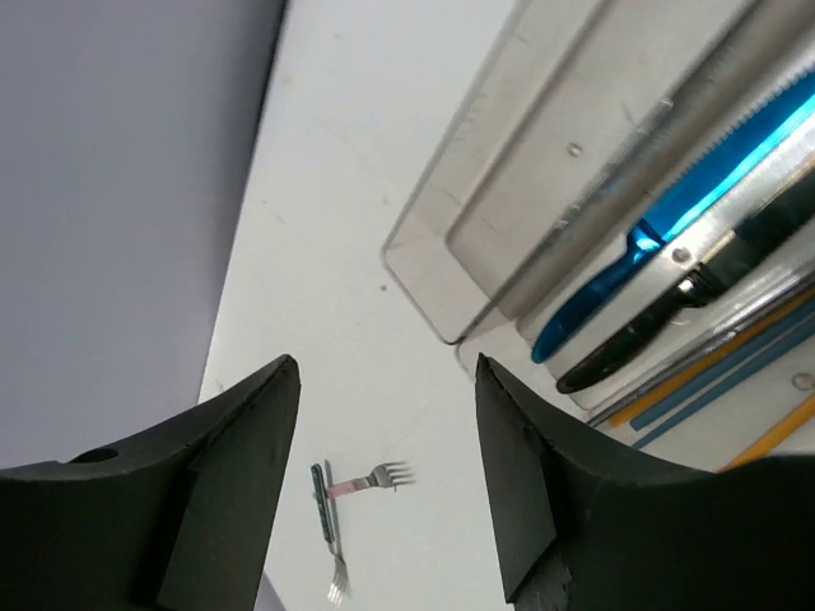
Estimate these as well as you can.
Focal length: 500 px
The forward distance from the fingertips along the tool axis to the fork at <389, 474> is 10.8 centimeters.
